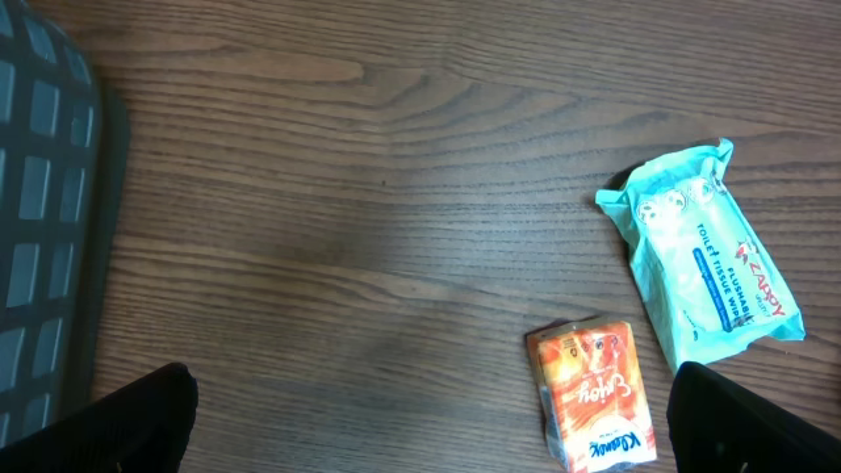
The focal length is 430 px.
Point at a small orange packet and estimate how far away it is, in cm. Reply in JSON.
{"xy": [582, 352], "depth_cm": 22.9}
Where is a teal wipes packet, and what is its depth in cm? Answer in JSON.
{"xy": [714, 289], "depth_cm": 22.7}
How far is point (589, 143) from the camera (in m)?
0.26
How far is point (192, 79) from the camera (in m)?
0.26
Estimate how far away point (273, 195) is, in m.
0.25
